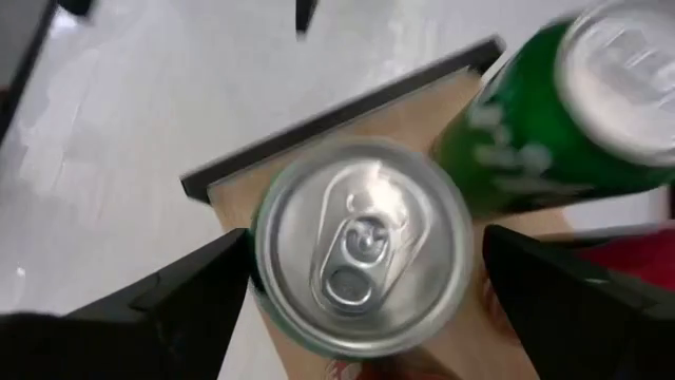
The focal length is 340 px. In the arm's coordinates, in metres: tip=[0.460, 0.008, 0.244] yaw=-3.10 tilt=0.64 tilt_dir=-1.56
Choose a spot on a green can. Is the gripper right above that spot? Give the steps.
Green can: at (364, 245)
Going straight down, the gripper lands at: (367, 248)
Gap right in the picture ≈ -0.004 m
Gap up in the picture ≈ -0.003 m
Picture right, in the arm's axes = (cos(yaw), sin(yaw)) = (cos(-3.10), sin(-3.10)) = (-0.999, -0.042)
Picture up, in the arm's axes = (-sin(yaw), cos(yaw)) = (0.042, -0.999)
Move = gap right × picture right + gap up × picture up = -0.004 × (-0.999, -0.042) + (-0.003) × (0.042, -0.999) = (0.004, 0.003) m
Goal = tip + move = (0.460, 0.008) + (0.004, 0.003) = (0.464, 0.011) m
Length of the move = √(0.004² + 0.003²) = 0.005 m
Lined up (within 0.02 m)? 0.005 < 0.02, so yes
